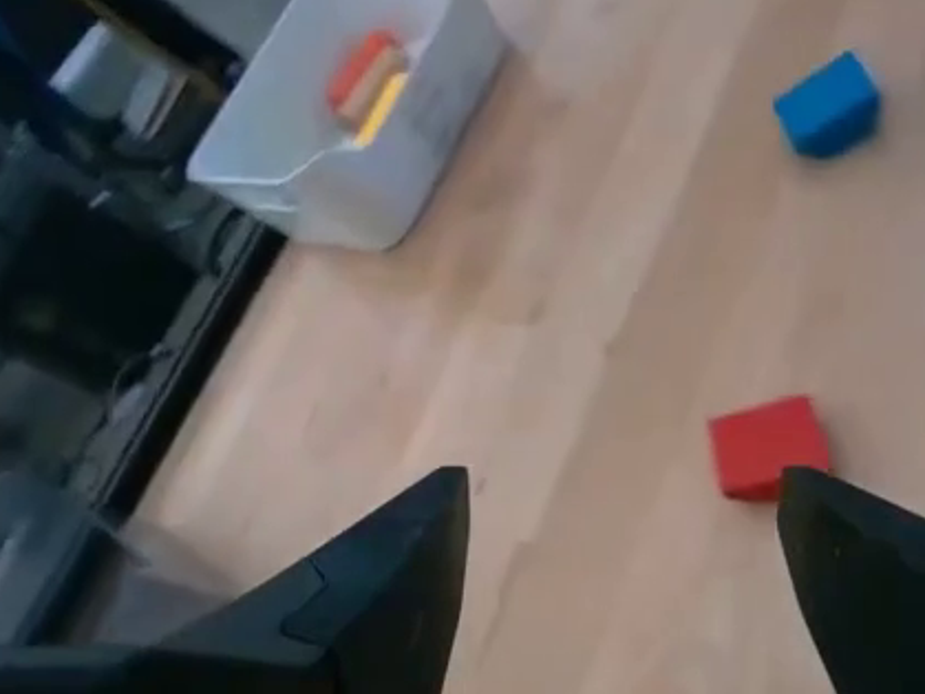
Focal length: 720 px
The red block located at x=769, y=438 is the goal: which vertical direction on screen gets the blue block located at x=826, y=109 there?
down
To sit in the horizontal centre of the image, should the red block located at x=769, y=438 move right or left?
left
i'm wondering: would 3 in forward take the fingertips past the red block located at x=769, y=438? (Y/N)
N.
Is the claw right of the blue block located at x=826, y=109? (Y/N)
N.
